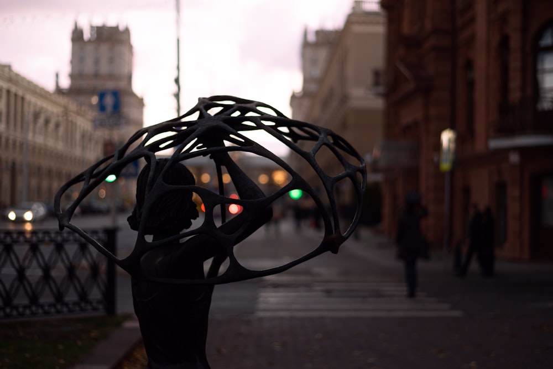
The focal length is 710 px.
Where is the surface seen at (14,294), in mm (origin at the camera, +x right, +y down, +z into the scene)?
(-3577, 1499, 9633)

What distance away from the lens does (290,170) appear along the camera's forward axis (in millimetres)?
3053

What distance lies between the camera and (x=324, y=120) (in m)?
79.4

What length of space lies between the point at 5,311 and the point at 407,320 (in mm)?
5817

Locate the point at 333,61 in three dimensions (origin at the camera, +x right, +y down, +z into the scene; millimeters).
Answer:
(5595, -12083, 68938)

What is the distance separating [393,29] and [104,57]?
585 inches

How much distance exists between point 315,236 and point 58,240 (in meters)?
29.7

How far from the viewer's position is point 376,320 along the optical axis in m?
10.8

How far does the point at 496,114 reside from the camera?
23234 mm

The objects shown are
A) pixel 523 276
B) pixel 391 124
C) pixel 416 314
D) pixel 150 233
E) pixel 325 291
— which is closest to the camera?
pixel 150 233

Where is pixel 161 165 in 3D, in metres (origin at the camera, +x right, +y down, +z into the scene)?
(-0.53, -0.09, 3.27)

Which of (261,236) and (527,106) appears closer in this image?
(527,106)

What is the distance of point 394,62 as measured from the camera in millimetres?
35094

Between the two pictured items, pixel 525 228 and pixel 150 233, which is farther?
pixel 525 228

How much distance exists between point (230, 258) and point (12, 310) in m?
7.84

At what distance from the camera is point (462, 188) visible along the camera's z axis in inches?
1072

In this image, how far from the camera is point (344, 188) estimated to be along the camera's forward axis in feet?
154

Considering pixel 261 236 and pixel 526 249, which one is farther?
pixel 261 236

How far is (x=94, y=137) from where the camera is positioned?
4028 centimetres

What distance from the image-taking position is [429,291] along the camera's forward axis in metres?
14.4

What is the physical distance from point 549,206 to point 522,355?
14350mm

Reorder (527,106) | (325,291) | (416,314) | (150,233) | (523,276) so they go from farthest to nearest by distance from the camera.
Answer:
1. (527,106)
2. (523,276)
3. (325,291)
4. (416,314)
5. (150,233)

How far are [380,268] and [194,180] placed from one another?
16.7 meters
